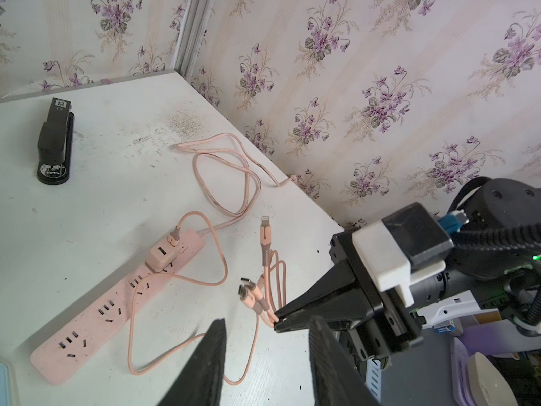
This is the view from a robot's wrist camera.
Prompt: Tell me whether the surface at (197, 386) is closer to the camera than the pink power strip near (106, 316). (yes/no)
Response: Yes.

